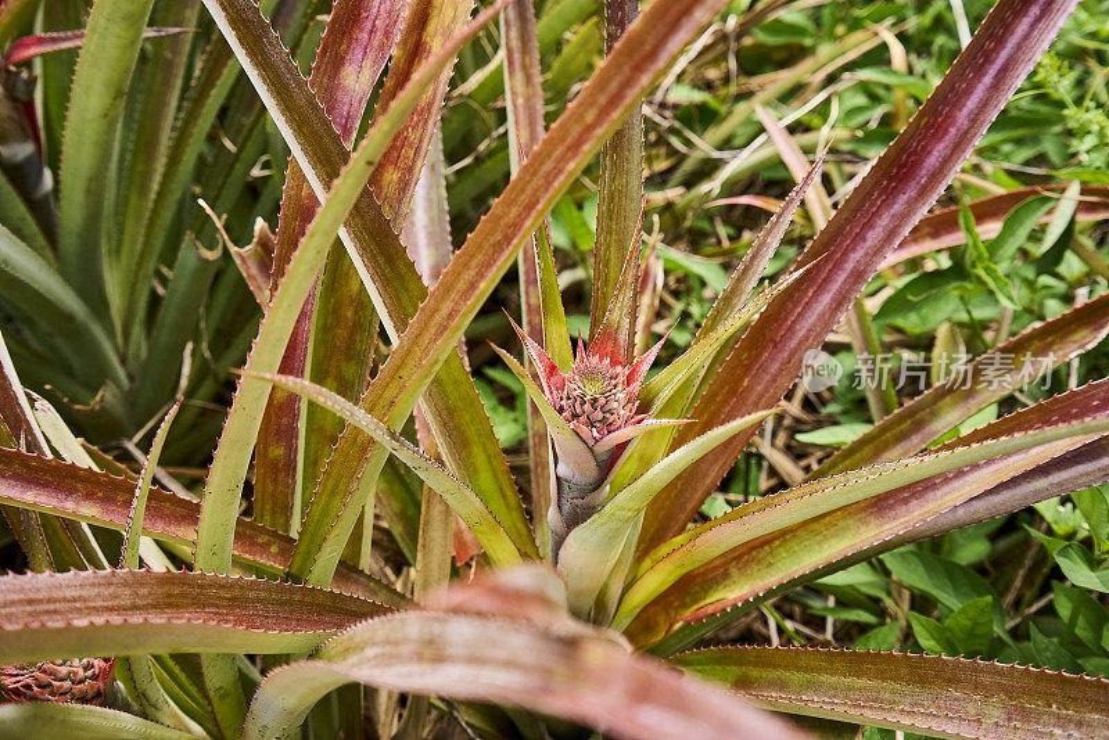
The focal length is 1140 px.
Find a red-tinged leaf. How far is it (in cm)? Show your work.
Position in the image: (825, 543)
Edges: (617, 622), (1095, 435)
Size in the image = sqrt((1095 - 617)^2 + (622 - 435)^2) = 513 px
Actual size: about 35.3 cm
Distance from the camera = focal length * actual size / size in the image = 1140 * 35.3 / 513 = 78.4 cm
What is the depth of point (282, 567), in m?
0.802
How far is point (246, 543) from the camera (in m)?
0.791
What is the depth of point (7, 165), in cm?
101.8
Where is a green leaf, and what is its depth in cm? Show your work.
Position in the image: (417, 466)
Edges: (259, 374), (517, 552)
Size in the image = sqrt((517 - 259)^2 + (552 - 374)^2) = 313 px
Actual size: about 19.3 cm
Distance from the camera = focal length * actual size / size in the image = 1140 * 19.3 / 313 = 70.3 cm
